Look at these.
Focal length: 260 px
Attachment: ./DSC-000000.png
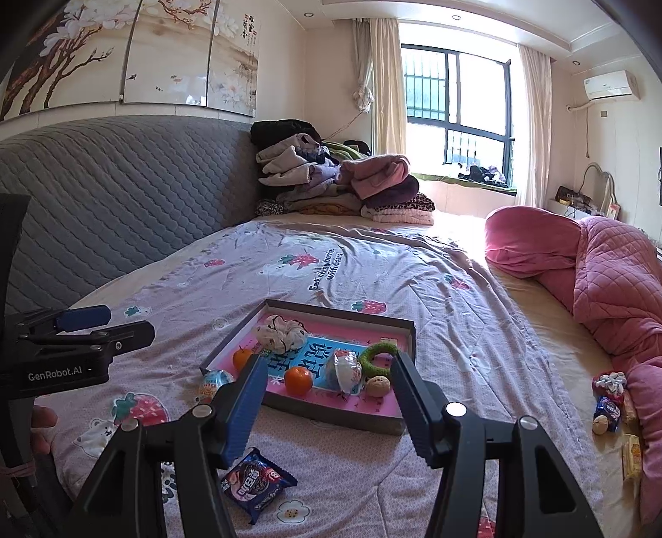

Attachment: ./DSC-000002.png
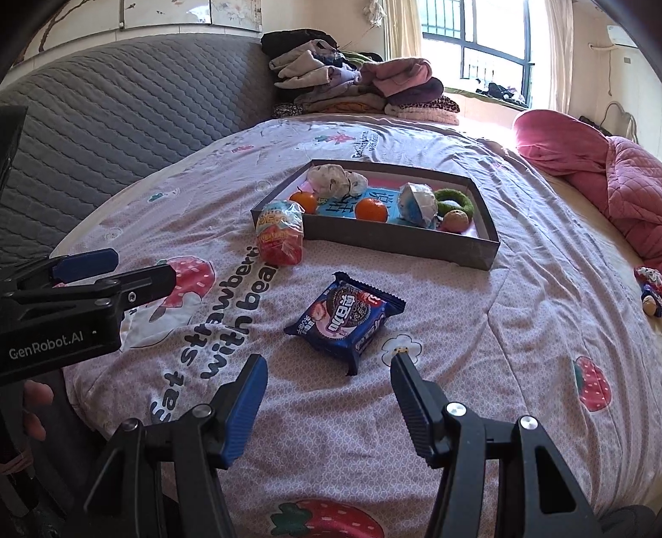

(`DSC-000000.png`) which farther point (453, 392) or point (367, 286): point (367, 286)
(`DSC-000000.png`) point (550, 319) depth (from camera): 19.5 in
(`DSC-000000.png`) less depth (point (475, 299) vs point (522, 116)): point (475, 299)
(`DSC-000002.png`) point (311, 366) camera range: 7.4 in
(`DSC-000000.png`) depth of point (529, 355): 14.8 in
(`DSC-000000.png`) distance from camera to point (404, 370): 3.9 in
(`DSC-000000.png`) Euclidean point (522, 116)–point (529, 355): 126.4 in
